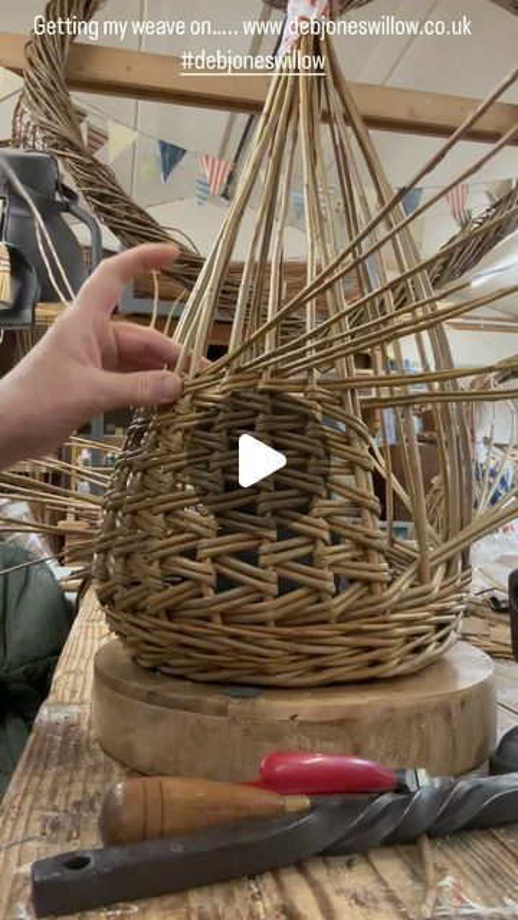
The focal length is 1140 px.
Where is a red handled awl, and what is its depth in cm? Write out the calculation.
Location: (327, 775)
Opposite edges: (259, 771), (406, 779)
Size in the image = √((406 - 259)² + (779 - 771)²) = 147 px
Physical size ≈ 9.5 cm
Depth = focal length × physical size / size in the image = 1140 × 9.5 / 147 = 73.7 cm
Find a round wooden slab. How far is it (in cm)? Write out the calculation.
Location: (295, 718)
Opposite edges: (94, 720), (494, 718)
Size in the image = √((494 - 94)² + (720 - 718)²) = 400 px
Physical size ≈ 28.9 cm
Depth = focal length × physical size / size in the image = 1140 × 28.9 / 400 = 82.4 cm
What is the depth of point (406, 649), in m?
0.865
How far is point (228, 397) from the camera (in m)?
0.853
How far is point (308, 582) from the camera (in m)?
0.822
